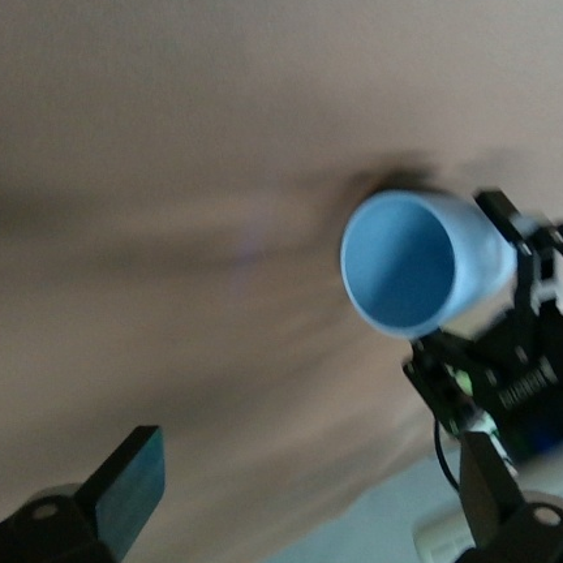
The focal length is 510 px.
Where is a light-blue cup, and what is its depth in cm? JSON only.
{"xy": [422, 254], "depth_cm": 33.2}
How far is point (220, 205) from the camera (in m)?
0.235
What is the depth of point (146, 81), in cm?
17.5
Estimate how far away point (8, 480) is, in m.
0.289
